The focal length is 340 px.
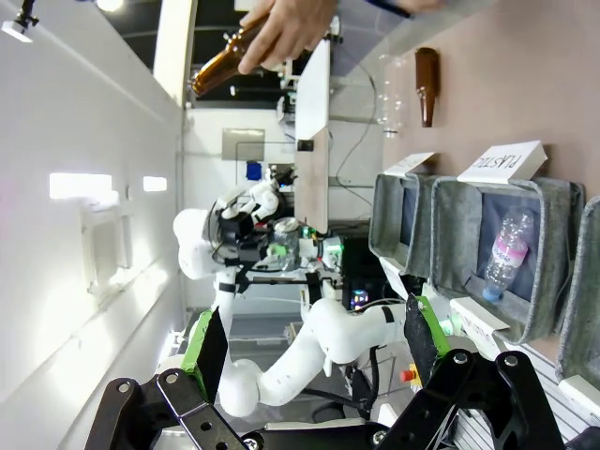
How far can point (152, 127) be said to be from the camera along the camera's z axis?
4057mm

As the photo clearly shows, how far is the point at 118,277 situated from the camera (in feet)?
9.765

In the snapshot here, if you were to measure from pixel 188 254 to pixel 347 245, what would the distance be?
1269 millimetres

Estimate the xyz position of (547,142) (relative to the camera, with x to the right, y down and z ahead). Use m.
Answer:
(0.376, -0.136, 0.411)

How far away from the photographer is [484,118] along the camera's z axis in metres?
0.562

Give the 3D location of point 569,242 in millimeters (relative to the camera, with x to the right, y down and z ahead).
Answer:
(349, 15, 344)

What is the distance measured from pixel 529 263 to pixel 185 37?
6.433 meters

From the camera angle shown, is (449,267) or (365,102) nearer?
(449,267)

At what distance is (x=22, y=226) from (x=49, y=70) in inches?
40.85

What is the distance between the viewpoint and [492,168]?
0.448m

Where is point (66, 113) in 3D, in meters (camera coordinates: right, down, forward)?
(-1.696, -0.848, 1.954)

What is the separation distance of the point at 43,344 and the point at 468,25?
97.62 inches

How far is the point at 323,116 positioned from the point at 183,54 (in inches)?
184.88

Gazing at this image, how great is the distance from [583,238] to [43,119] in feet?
8.240

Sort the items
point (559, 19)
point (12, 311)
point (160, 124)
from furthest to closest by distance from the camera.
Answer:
point (160, 124)
point (12, 311)
point (559, 19)

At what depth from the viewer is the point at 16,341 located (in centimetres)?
133.8

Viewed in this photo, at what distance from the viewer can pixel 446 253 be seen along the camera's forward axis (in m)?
0.627

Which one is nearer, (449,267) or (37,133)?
(449,267)

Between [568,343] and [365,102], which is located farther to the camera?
[365,102]

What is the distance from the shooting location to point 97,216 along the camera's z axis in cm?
253.2

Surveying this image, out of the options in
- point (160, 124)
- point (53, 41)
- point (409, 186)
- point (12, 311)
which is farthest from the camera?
point (160, 124)

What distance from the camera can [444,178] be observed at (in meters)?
0.558

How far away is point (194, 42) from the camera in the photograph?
553.1cm
